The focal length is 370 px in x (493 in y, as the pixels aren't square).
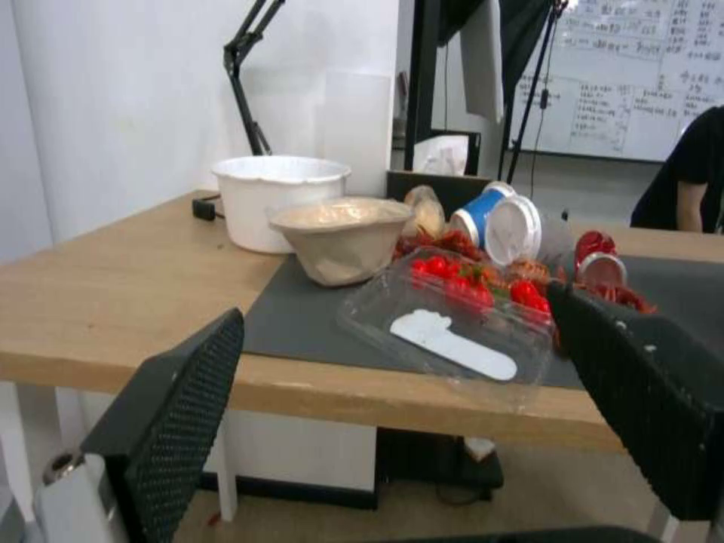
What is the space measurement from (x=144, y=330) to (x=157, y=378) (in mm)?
334

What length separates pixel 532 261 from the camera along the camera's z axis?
19.80 inches

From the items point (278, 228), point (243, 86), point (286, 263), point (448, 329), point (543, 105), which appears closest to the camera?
point (448, 329)

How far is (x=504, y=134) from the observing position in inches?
99.05

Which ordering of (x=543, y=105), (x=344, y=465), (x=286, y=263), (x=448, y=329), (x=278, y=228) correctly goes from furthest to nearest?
(x=543, y=105), (x=344, y=465), (x=286, y=263), (x=278, y=228), (x=448, y=329)

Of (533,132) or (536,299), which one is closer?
(536,299)

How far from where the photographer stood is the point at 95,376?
0.322m

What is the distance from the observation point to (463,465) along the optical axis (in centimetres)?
123.1

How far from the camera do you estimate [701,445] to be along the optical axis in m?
0.069

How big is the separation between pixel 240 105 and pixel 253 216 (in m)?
0.335

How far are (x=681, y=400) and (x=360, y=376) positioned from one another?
0.863 ft

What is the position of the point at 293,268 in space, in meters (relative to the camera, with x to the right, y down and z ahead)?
(-0.095, -0.008, 0.518)

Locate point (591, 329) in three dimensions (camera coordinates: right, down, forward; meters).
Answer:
(0.062, 0.011, 0.098)

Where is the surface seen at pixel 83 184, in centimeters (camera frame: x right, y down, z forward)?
(-73.6, -18.2, 96.1)

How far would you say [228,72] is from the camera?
2.600 ft

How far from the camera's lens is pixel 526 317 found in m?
0.377

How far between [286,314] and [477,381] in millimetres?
207

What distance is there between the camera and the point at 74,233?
996mm

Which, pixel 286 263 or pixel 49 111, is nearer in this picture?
pixel 286 263

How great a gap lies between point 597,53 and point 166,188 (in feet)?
8.773

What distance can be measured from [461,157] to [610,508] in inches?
42.16

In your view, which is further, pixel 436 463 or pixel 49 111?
pixel 436 463

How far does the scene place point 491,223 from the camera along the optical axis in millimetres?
550
